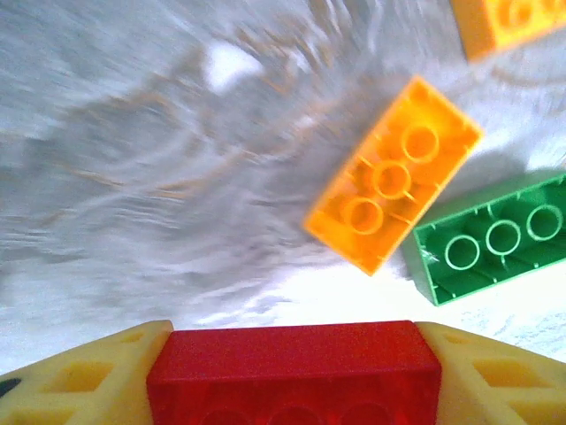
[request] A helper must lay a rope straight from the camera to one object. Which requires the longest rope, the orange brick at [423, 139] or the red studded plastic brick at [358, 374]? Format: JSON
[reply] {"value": "the orange brick"}
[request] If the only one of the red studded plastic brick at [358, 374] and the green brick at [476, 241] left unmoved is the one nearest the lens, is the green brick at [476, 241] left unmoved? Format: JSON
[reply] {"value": "no"}
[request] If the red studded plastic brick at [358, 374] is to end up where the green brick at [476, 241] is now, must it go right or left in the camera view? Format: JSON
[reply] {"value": "right"}
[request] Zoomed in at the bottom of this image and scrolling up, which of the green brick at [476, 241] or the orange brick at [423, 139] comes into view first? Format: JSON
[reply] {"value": "the green brick"}
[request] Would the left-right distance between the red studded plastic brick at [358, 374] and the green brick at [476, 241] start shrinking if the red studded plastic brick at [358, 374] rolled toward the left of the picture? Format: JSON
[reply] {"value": "no"}
